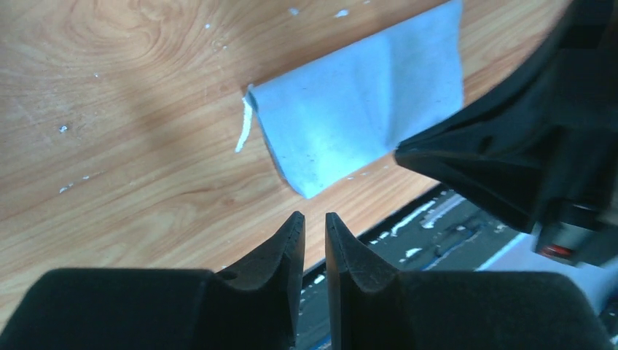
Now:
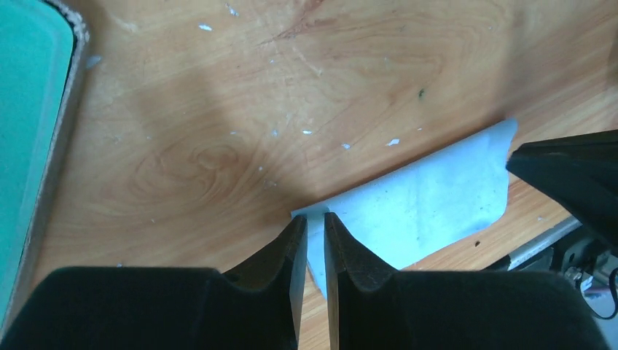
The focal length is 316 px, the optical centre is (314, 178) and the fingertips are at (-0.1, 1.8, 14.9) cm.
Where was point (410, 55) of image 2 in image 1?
out of view
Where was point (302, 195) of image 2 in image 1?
[254, 64]
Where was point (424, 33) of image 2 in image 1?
out of view
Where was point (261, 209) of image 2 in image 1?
[213, 76]
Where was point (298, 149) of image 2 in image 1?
[244, 8]
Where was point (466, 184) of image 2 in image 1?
[420, 72]
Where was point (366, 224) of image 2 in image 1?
[324, 106]
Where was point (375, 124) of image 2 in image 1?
out of view
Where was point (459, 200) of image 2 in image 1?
[416, 90]
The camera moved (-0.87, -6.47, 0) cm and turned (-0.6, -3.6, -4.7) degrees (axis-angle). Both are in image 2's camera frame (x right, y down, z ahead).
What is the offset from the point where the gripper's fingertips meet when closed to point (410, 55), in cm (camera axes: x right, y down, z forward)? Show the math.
Same point in image 1: out of view, so can't triangulate
Estimated depth ≈ 13.9 cm
Right of the camera = (x − centre x) × depth / focal length = (410 − 314) × 13.9 / 316 = 4.2 cm
Down from the camera = (y − centre y) × depth / focal length = (55 − 178) × 13.9 / 316 = -5.4 cm
From the fingertips = (right, down, depth) − fingertips = (4.2, -5.4, 13.9) − (-0.1, 1.8, 14.9) = (4.3, -7.2, -1.0) cm
Between the fingers? no
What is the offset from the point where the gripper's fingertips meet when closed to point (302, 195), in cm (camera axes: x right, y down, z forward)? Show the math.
Same point in image 1: (254, 64)
Lens distortion: small
With the camera's turn undone = (254, 64) rotated by (0.6, 3.6, 4.7) degrees = (284, 58)
Shift in y = 58 − 195 = -137 px
Pixels from centre = 58 − 178 = -120 px
Depth = (focal length × move down − pixels from centre × move ahead) / shift = (316 × (-6.47) − (-120) × 0) / (-137) = (-2044.52 − 0) / (-137) = -2044.52 / (-137) = 14.9 cm
Right of the camera = (x − centre x) × depth / focal length = (302 − 314) × 14.9 / 316 = -0.6 cm
Down from the camera = (y − centre y) × depth / focal length = (195 − 178) × 14.9 / 316 = 0.8 cm
From the fingertips = (right, down, depth) − fingertips = (-0.6, 0.8, 14.9) − (-0.1, 1.8, 14.9) = (-0.5, -1.0, 0.0) cm
Between the fingers? maybe
